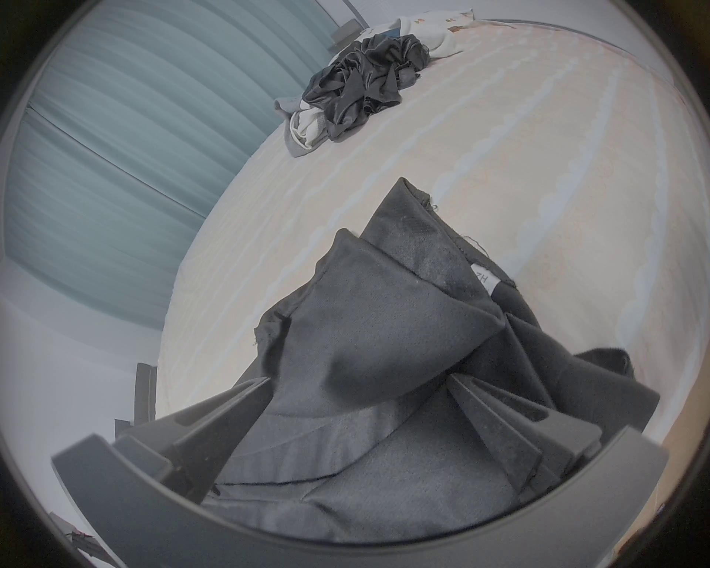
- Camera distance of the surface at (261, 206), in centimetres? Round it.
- About 35 centimetres
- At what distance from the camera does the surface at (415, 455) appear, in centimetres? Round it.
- About 7 centimetres
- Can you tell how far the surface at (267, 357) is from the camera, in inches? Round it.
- About 6 inches
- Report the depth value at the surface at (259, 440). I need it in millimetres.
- About 132 millimetres
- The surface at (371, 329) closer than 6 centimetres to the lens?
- No
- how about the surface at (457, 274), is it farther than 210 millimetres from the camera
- No
